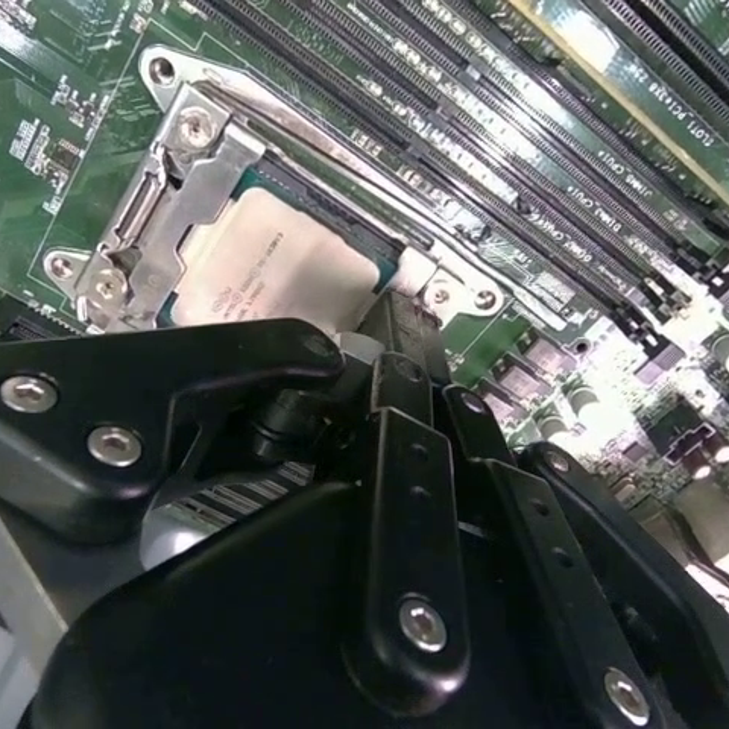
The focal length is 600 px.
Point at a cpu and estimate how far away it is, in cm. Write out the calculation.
Location: (272, 263)
Opposite edges: (182, 255), (376, 263)
Size in the image = √((376 − 182)² + (263 − 255)²) = 194 px
Actual size ≈ 4.7 cm
Depth = focal length × actual size ÷ size in the image = 600 × 4.7 ÷ 194 = 14.5 cm
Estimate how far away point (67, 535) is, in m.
0.068
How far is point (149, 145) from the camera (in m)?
0.139
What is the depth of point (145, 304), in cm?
15.2
